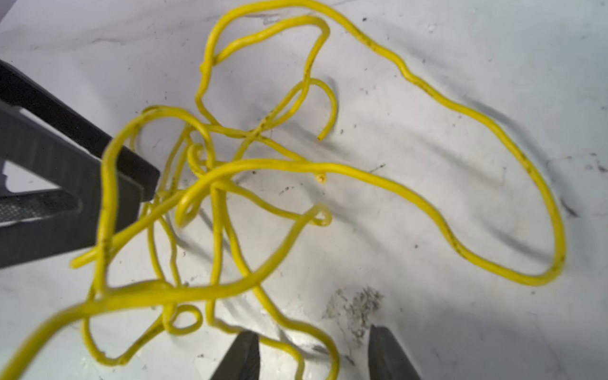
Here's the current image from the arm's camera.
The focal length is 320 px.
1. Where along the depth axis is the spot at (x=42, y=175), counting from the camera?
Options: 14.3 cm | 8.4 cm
8.4 cm
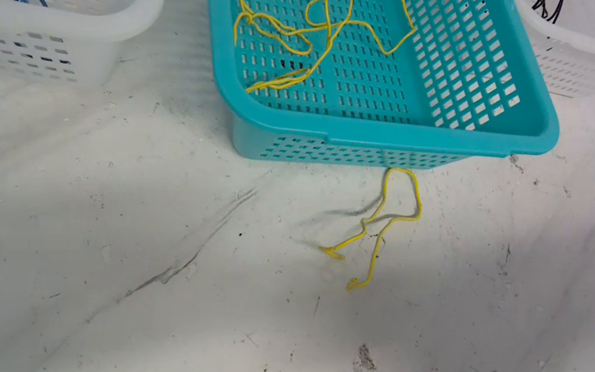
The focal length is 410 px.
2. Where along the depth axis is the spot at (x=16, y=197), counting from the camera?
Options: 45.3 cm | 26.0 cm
26.0 cm
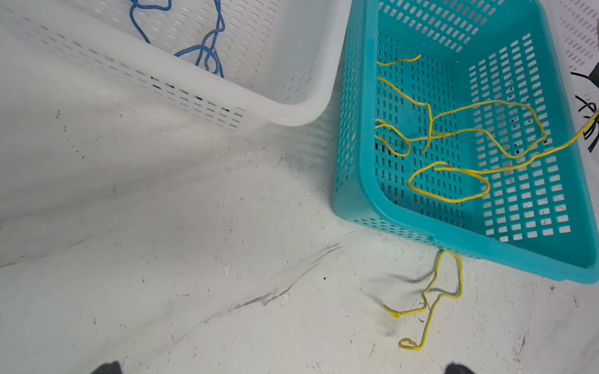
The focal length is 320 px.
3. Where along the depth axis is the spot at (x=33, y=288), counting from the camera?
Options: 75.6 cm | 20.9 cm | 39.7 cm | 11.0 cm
20.9 cm
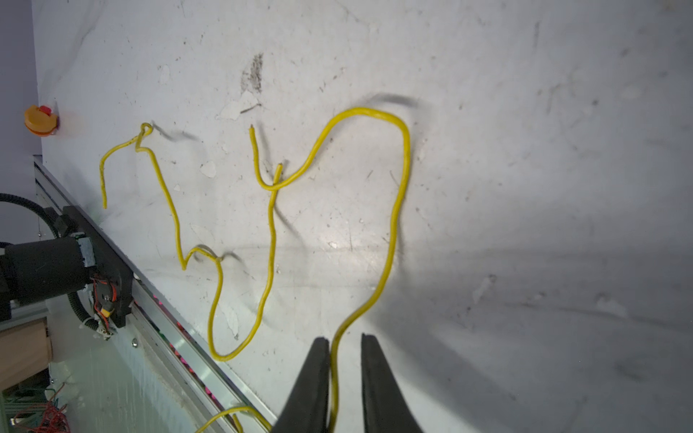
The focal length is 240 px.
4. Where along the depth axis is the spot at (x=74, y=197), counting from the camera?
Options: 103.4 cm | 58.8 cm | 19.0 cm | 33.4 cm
33.4 cm
